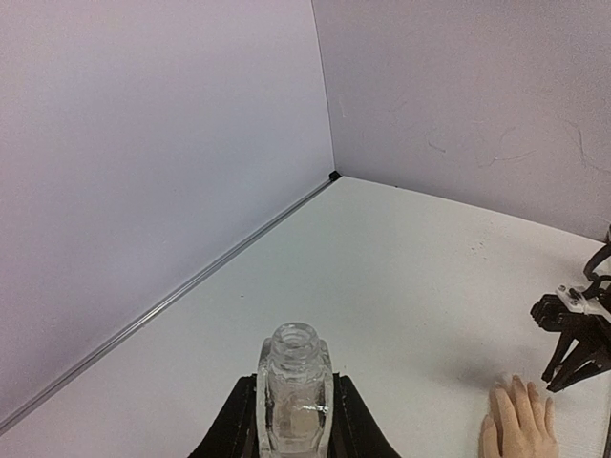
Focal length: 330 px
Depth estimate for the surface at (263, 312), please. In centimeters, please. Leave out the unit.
51.5
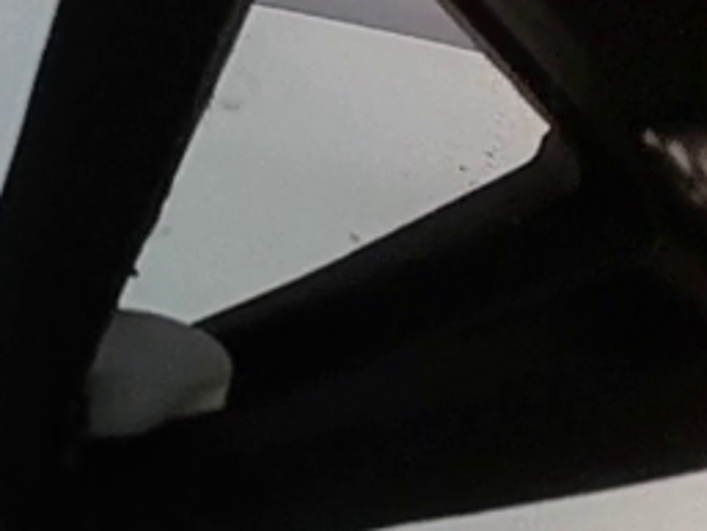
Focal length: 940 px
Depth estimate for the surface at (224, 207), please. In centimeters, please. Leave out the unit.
50.7
